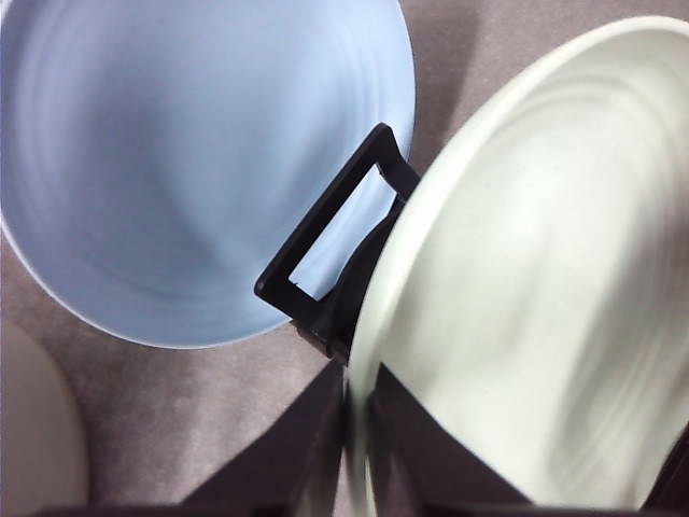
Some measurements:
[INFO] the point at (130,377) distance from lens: 31 cm
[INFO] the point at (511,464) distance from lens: 17 cm
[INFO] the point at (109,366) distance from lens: 32 cm
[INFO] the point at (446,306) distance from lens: 14 cm
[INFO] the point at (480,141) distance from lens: 10 cm
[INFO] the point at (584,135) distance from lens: 15 cm
